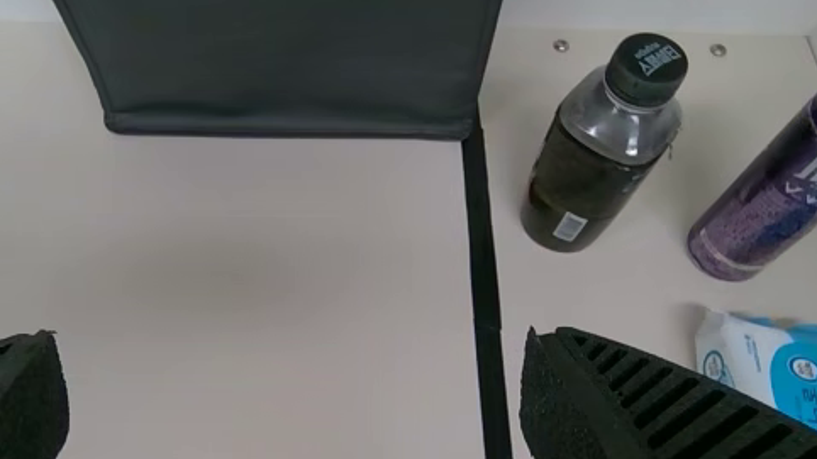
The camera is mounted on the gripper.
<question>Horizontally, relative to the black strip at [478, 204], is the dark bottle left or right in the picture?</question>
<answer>Right</answer>
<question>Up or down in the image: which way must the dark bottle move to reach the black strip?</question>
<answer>Down</answer>
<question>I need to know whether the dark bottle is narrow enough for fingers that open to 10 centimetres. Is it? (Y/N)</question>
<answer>Y</answer>
